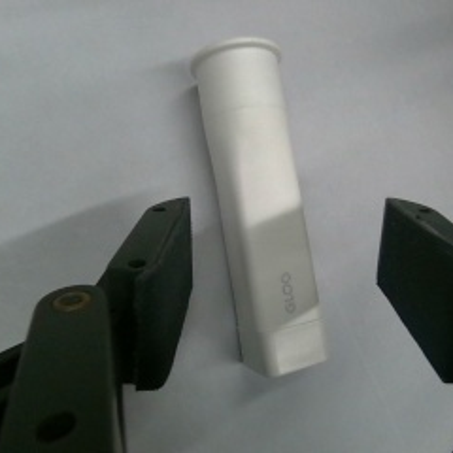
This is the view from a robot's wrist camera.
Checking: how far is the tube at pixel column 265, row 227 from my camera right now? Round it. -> ~11 cm
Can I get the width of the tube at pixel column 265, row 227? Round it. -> ~2 cm
